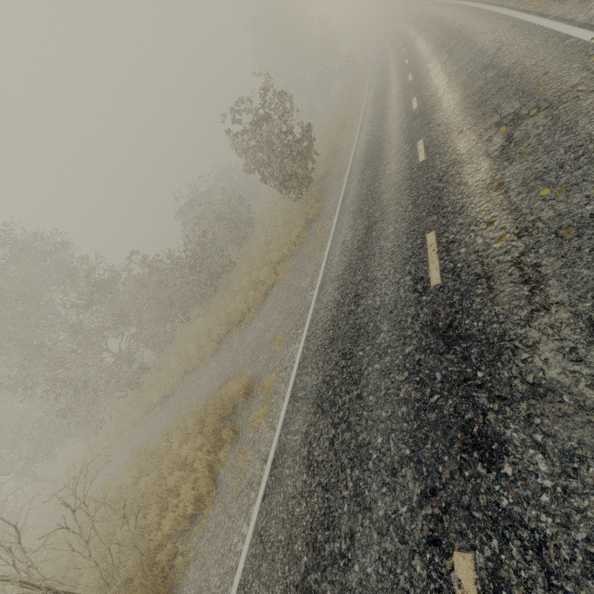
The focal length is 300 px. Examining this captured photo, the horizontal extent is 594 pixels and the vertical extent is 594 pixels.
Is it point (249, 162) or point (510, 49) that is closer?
point (510, 49)

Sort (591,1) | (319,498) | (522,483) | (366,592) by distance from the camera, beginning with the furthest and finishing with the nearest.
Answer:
(591,1) → (319,498) → (366,592) → (522,483)

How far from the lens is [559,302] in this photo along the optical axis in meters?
3.33

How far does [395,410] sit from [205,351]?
1184 centimetres

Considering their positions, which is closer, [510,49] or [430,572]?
[430,572]

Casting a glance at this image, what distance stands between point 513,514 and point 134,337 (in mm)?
22806

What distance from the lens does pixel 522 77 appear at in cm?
696

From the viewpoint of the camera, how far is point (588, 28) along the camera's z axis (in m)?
6.28

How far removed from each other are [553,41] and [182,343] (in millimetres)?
20735

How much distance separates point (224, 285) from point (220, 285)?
137cm

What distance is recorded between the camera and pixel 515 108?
6367 mm

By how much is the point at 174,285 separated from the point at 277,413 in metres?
16.3

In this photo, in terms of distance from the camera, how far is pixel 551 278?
3547 millimetres

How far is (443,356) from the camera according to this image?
13.2ft

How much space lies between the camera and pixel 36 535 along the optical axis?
20000mm

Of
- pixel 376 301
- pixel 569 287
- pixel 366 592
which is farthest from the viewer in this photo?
pixel 376 301

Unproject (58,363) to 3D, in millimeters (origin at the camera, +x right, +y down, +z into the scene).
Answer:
(-13276, 3701, 16562)

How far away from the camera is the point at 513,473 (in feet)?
8.95

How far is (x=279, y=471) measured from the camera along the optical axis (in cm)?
525

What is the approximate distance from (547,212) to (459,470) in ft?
12.0

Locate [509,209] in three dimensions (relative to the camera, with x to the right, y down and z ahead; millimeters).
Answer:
(3378, -1397, 4730)

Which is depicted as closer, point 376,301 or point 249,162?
point 376,301

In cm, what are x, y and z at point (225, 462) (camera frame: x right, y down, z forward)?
(-171, 400, 717)
